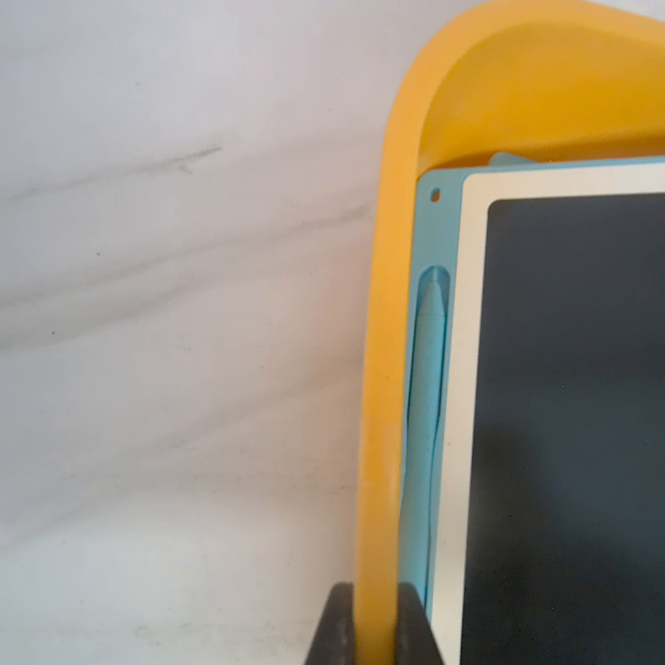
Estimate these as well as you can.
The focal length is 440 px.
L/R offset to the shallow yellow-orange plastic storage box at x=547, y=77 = 5 cm right
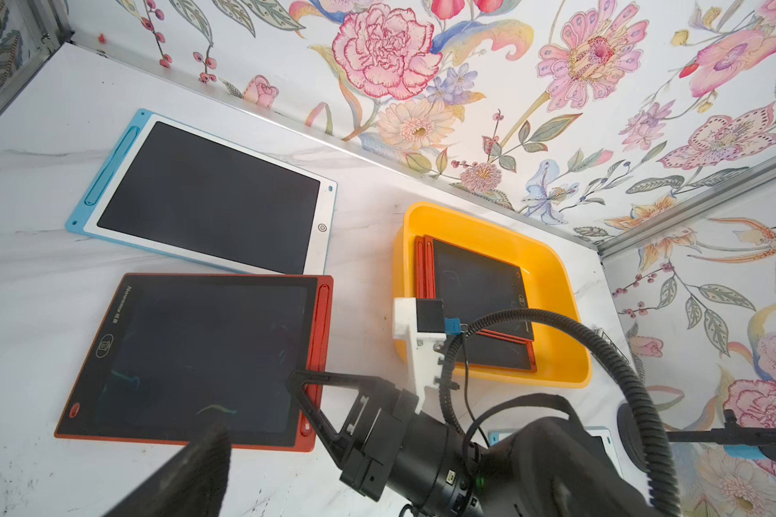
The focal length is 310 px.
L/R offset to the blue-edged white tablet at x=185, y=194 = 26 cm left
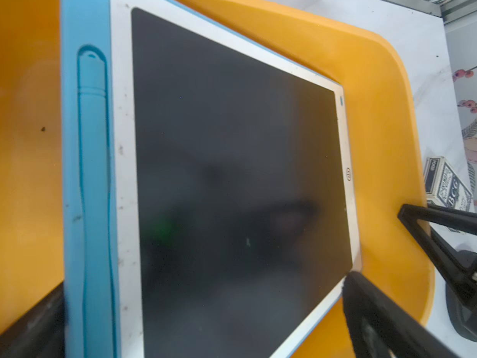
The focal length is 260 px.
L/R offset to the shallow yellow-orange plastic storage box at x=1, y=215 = 13 cm left
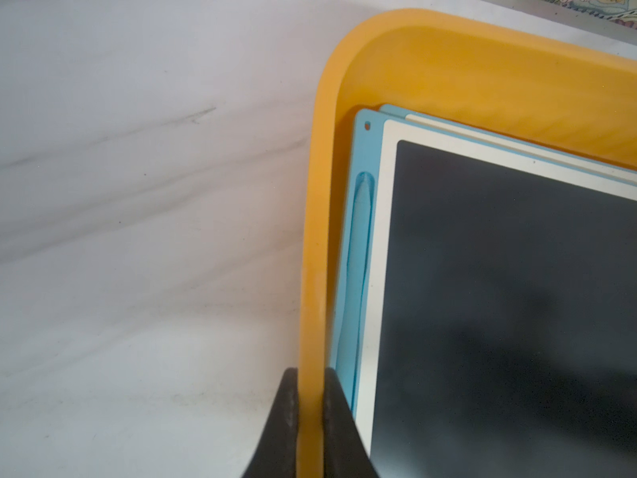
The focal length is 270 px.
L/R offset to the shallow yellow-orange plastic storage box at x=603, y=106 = 16 cm right
